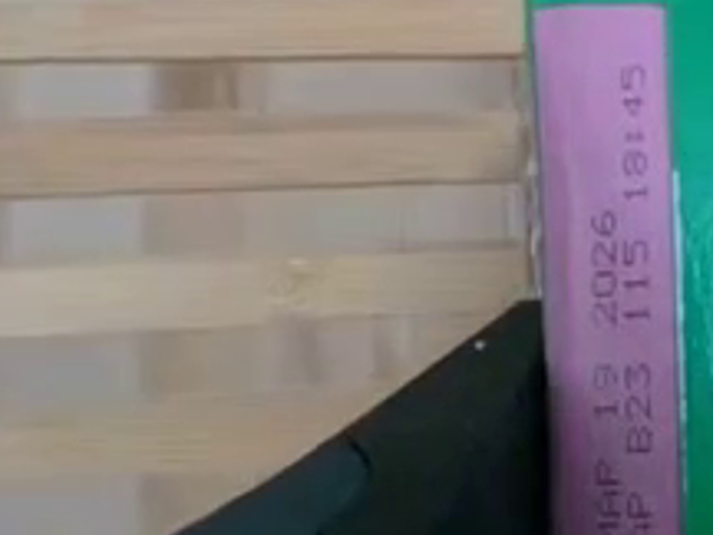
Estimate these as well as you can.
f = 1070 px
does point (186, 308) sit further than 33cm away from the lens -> no
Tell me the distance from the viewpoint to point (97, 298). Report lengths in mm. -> roughly 215mm
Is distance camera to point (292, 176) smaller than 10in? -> yes
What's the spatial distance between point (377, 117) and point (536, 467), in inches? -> roughly 5.2in
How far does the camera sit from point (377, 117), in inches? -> roughly 8.5in
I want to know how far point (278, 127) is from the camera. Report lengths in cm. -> roughly 21.7cm
